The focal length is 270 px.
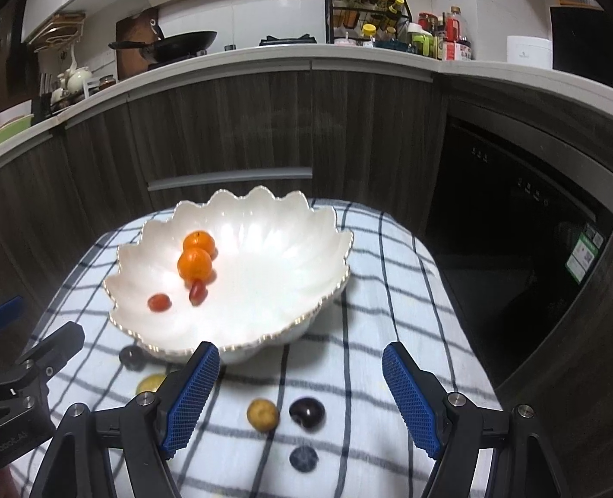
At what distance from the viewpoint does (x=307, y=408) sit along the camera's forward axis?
176 millimetres

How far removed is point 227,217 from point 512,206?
0.533 metres

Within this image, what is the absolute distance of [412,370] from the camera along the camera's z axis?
0.281 ft

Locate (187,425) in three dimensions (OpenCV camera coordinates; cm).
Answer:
(-4.0, 5.8, 6.8)

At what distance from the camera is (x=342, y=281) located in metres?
0.225

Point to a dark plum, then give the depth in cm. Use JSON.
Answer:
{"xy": [306, 411], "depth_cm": 17.4}

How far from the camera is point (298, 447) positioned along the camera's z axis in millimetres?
159

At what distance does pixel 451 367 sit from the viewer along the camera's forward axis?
210 mm

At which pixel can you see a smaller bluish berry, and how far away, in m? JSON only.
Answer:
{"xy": [304, 457], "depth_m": 0.150}

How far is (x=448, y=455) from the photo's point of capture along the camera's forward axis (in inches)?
1.79

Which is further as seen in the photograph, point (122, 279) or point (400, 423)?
point (122, 279)

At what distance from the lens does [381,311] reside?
10.57 inches

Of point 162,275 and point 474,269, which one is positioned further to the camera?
point 474,269

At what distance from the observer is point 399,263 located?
0.339 meters

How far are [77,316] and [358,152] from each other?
2.606 ft

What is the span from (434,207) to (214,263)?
723 mm

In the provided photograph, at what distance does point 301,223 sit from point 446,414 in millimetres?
312

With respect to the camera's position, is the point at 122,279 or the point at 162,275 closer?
the point at 122,279

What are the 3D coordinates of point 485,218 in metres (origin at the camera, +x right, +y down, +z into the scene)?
(0.418, -0.081, 0.522)

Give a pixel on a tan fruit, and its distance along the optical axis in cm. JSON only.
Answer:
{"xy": [263, 414], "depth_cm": 17.3}
